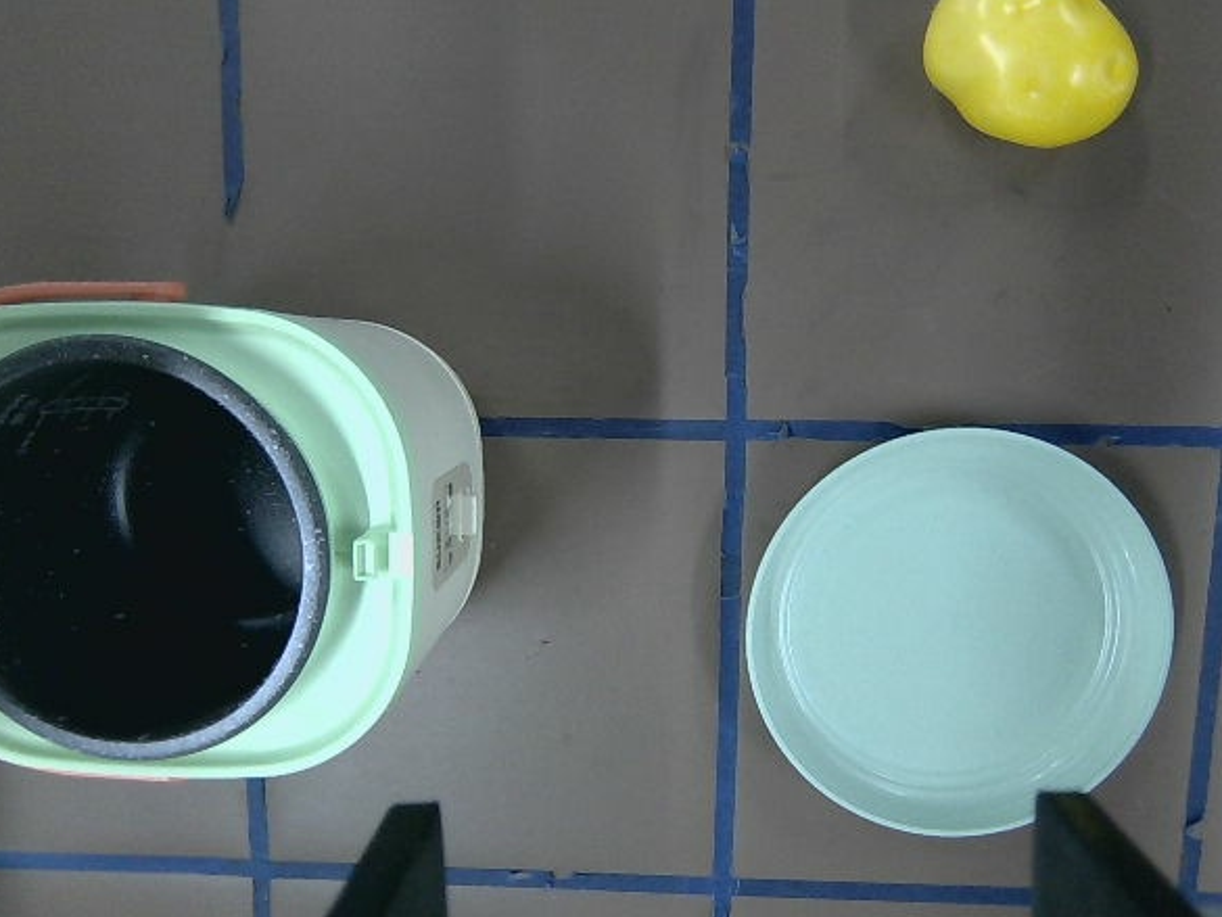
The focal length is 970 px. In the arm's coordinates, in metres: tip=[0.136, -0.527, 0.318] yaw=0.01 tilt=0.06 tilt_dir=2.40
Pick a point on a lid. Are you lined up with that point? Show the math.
Lid: pixel (959, 602)
Where the gripper would land: (716, 536)
Error right in the picture ≈ 0.118 m
Error up in the picture ≈ -0.034 m
Picture right, in the arm's axes = (cos(yaw), sin(yaw)) = (cos(0.01), sin(0.01)) = (1.000, 0.010)
Picture up, in the arm's axes = (-sin(yaw), cos(yaw)) = (-0.010, 1.000)
Move = error right · picture right + error up · picture up = 0.118 · (1.000, 0.010) + (-0.034) · (-0.010, 1.000) = (0.118, -0.033) m
New position = tip + move = (0.136, -0.527) + (0.118, -0.033) = (0.254, -0.560) m
Length of the move = √(0.118² + (-0.033)²) = 0.123 m
Lined up (within 0.02 m)? 0.123 ≥ 0.02, so no
